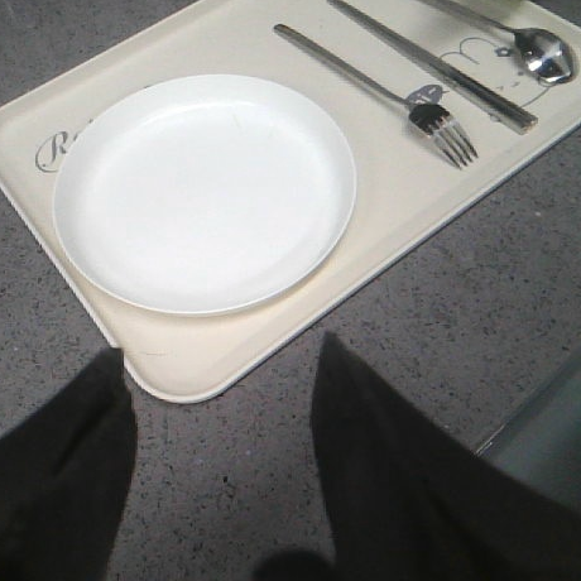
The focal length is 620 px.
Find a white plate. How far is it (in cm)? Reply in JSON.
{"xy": [206, 192], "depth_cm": 38.8}
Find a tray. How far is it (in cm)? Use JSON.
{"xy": [183, 359], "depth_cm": 33.0}
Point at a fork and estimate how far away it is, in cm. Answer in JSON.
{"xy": [431, 119], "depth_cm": 38.5}
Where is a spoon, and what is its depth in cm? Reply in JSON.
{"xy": [548, 57], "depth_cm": 41.8}
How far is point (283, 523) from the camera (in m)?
0.282
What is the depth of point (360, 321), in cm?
33.4
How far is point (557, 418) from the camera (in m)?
0.297
